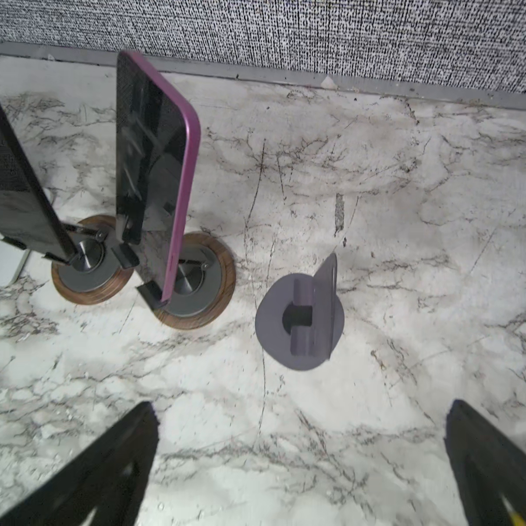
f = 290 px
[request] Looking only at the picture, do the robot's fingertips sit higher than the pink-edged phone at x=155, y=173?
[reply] No.
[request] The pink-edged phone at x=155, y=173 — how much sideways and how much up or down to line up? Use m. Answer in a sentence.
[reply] You point straight at the pink-edged phone at x=155, y=173 after moving 0.081 metres to the left and 0.049 metres up.
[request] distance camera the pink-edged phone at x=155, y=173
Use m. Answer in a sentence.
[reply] In this image, the depth of the pink-edged phone at x=155, y=173 is roughly 0.170 metres.
